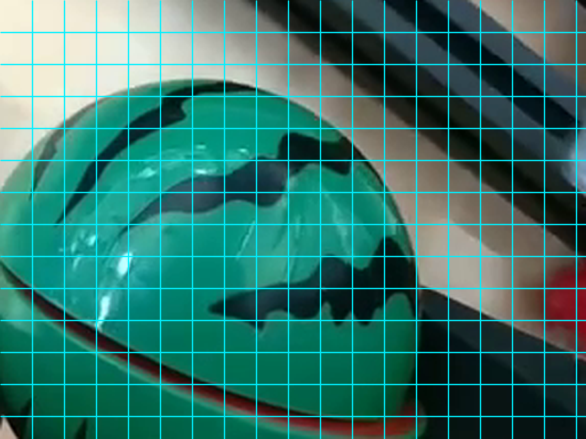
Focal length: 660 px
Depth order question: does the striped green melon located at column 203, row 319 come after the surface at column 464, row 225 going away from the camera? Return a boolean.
False
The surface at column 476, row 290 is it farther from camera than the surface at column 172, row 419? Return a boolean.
True
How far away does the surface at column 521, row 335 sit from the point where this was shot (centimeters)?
9 centimetres or so.
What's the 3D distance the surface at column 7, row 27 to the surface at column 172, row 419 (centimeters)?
approx 9 centimetres
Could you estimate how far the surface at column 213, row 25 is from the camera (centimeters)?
I'd say 14 centimetres.
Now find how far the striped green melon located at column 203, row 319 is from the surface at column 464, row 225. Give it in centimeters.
I'd say 11 centimetres.
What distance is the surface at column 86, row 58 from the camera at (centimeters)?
Its depth is about 13 centimetres.
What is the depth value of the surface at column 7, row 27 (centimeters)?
13 centimetres.
